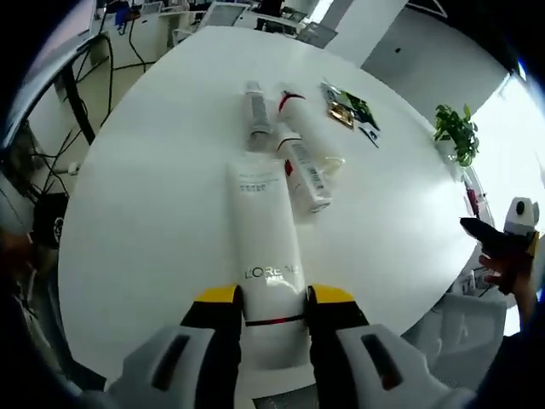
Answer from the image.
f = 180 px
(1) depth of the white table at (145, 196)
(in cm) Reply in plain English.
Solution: The depth of the white table at (145, 196) is 14.3 cm.
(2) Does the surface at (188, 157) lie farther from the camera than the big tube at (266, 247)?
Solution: Yep.
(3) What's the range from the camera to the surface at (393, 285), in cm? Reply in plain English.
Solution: In this image, the depth of the surface at (393, 285) is roughly 18.8 cm.
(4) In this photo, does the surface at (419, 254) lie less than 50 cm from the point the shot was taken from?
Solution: Yep.
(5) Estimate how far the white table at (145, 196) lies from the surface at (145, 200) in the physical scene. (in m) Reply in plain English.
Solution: The real-world distance between the surface at (145, 200) and the white table at (145, 196) is approximately 0.005 m.
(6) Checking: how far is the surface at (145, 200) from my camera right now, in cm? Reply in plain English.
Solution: The surface at (145, 200) lies at roughly 14.2 cm from the camera.
